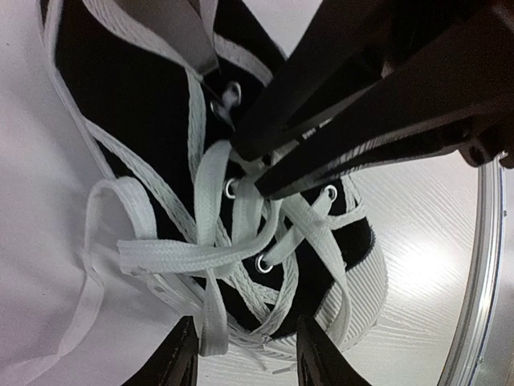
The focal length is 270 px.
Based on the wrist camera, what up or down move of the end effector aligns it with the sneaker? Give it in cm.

up 1.9 cm

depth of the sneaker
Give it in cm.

9.2 cm

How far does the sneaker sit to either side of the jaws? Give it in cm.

left 0.7 cm

